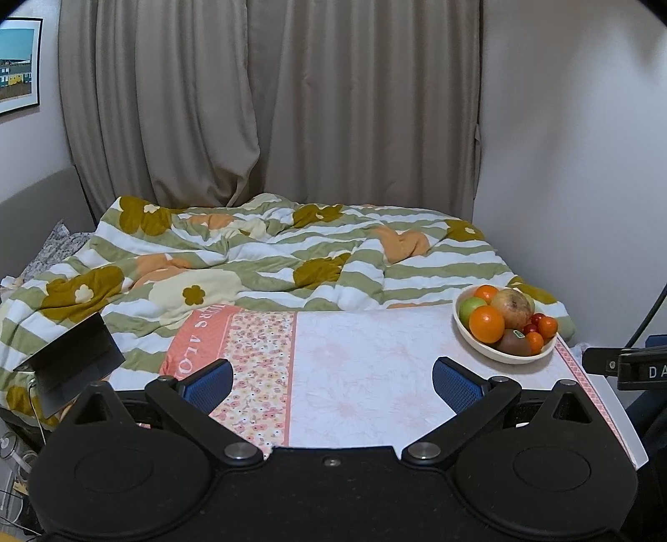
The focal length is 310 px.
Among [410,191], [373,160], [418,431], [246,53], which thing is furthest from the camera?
[410,191]

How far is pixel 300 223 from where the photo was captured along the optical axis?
127.1cm

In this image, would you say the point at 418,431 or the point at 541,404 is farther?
the point at 418,431

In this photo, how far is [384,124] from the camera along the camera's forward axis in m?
1.363

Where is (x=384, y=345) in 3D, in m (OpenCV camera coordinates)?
(0.077, 0.084, 0.466)

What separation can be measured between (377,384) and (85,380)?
720 mm

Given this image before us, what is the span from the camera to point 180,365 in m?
0.406

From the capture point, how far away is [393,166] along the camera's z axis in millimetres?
1495

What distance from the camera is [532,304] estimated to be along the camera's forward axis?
0.477 meters

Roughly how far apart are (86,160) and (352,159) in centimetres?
142.5

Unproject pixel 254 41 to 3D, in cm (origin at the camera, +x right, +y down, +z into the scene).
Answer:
(-36.2, -113.3, 104.8)

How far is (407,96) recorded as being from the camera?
4.122 feet

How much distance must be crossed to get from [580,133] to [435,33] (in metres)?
0.873

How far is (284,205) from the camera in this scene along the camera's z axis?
53.89 inches

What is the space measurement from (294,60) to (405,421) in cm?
145.3

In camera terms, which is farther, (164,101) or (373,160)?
(373,160)

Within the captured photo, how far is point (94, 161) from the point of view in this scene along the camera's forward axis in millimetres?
1172

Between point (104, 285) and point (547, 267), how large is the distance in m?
1.575

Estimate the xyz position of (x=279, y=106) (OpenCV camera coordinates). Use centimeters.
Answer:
(-24.8, -84.3, 123.5)

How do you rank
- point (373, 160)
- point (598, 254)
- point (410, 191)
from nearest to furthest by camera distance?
1. point (598, 254)
2. point (373, 160)
3. point (410, 191)

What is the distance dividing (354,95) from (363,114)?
0.107 metres

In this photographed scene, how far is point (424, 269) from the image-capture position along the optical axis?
101.7 centimetres
